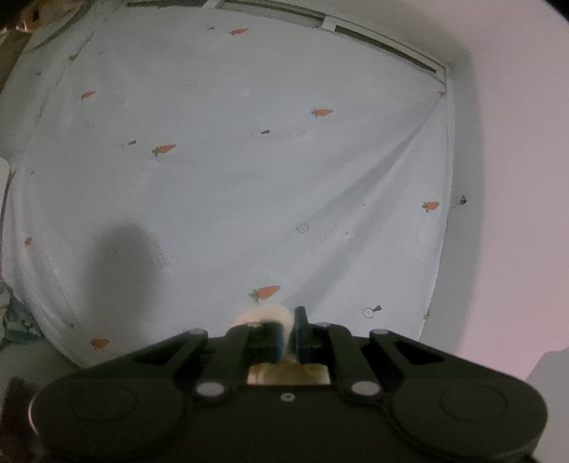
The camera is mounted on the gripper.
please estimate depth for the spot at x=418, y=328
Use cm. Round it.
=> Seen from the camera, the spot at x=418, y=328 lies at a depth of 72 cm.
From the camera, how far is the spot at x=304, y=47 in cm? Round it.
=> Measured from the camera, the spot at x=304, y=47 is 77 cm away.
How far back from the lens is the spot at x=453, y=275 in cm? Round it.
=> The image puts the spot at x=453, y=275 at a depth of 68 cm.
What is the Euclidean distance between the spot at x=418, y=328 and the spot at x=345, y=76 in cm? Round it.
=> The direct distance between the spot at x=418, y=328 and the spot at x=345, y=76 works out to 86 cm.
Out of the spot at x=345, y=76 and the spot at x=248, y=265, which one is the farther away?
=> Of the spot at x=345, y=76 and the spot at x=248, y=265, the camera is farther from the spot at x=345, y=76.
Distance of the spot at x=245, y=103 relative to the spot at x=304, y=47 in cm? Round it.
=> Measured in 3D, the distance from the spot at x=304, y=47 to the spot at x=245, y=103 is 35 cm.
Give the depth of the spot at x=245, y=103 relative to the camera. Use cm. Round it.
=> Along the camera's viewing axis, the spot at x=245, y=103 is 70 cm out.
